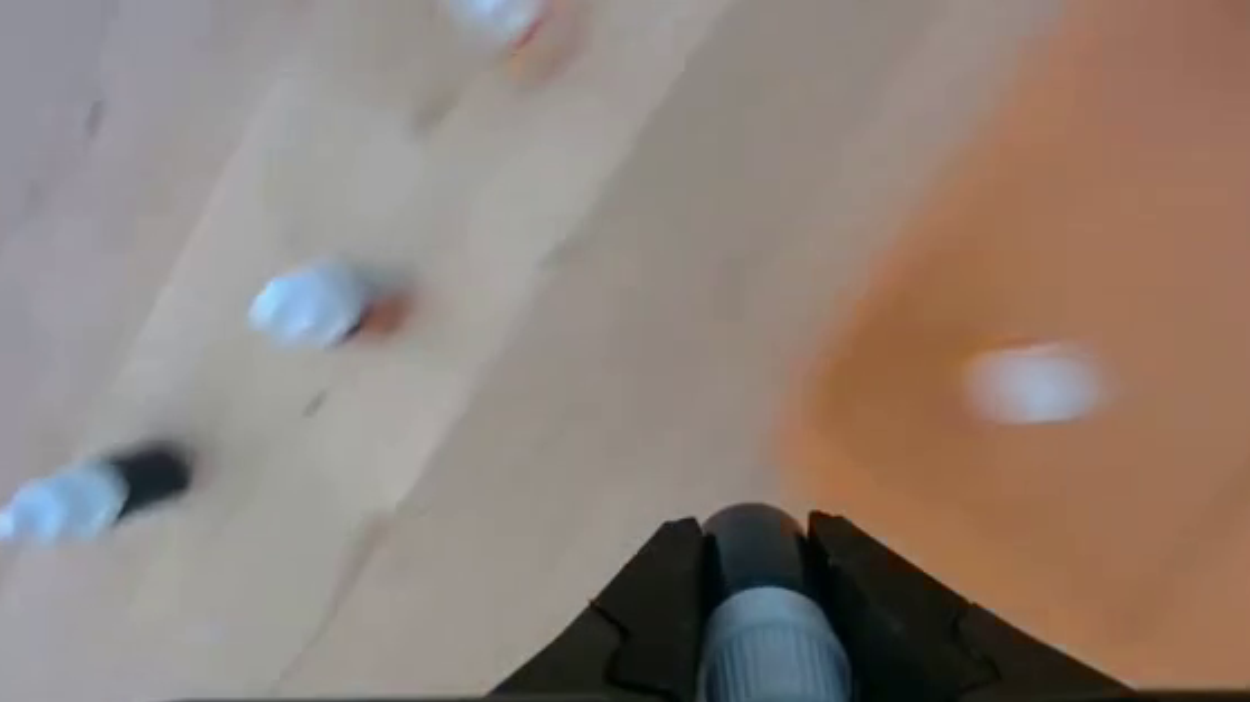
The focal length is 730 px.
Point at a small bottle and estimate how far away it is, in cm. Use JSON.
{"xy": [70, 504], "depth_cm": 19.2}
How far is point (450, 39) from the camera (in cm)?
19.1
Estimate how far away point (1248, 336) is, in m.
0.189
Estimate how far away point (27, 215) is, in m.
0.207
